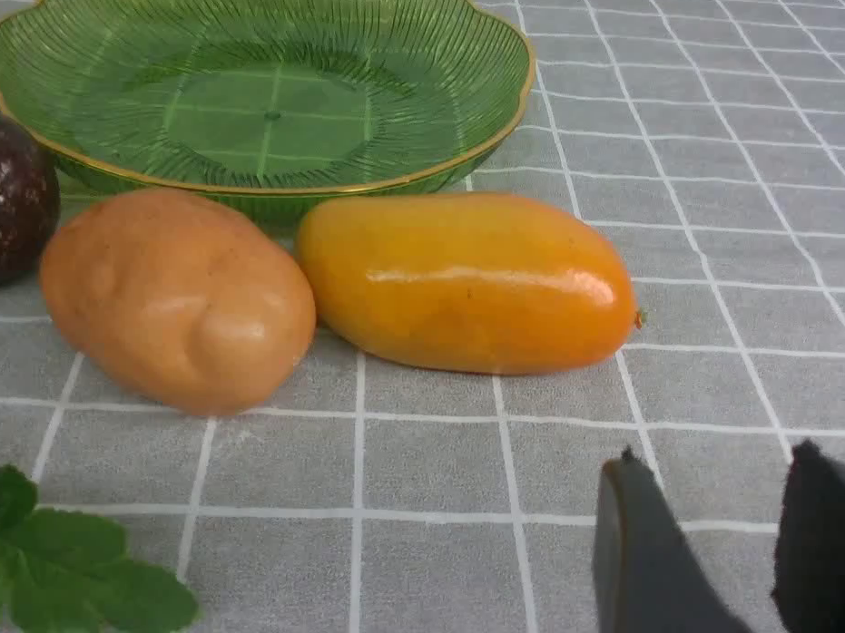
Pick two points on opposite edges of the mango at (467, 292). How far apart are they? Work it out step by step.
Real span ≈ 6.4 cm
Opposite edges: (464, 371), (471, 192)
Span in pixels = sqrt((471 - 464)^2 + (371 - 192)^2) = 179 px
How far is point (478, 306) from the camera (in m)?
0.27
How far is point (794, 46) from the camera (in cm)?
51.9
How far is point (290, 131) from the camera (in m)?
0.40
